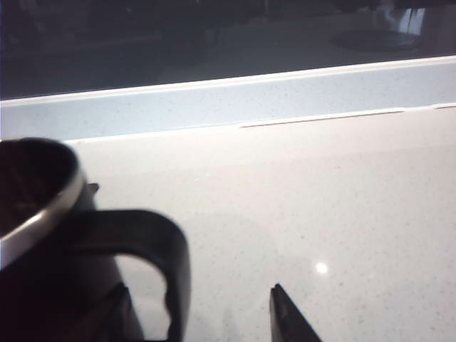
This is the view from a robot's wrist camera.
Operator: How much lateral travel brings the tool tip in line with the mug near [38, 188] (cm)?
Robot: Lining my fingers up with the mug near [38, 188] takes a sideways move of 6.5 centimeters to the left.
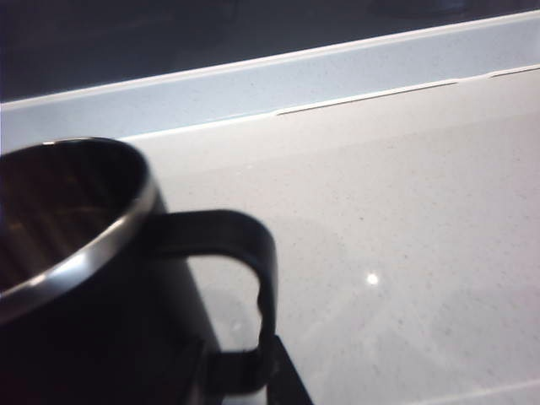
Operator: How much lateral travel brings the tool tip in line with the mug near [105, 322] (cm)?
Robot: Lining my fingers up with the mug near [105, 322] takes a sideways move of 3.4 centimeters to the left.
